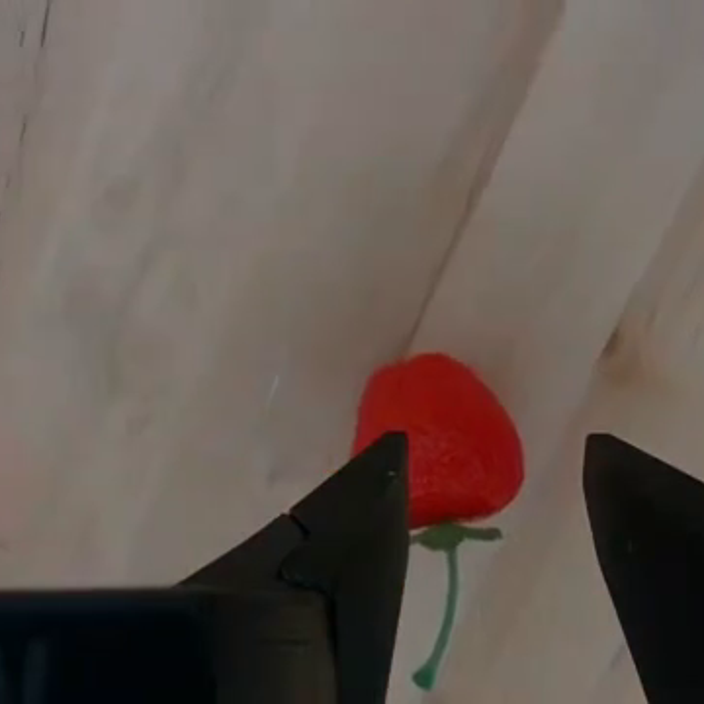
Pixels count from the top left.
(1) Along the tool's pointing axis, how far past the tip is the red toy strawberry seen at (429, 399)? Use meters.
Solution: Estimated 0.038 meters.
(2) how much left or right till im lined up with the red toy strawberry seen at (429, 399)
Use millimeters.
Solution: Maybe 13 millimeters to the left.
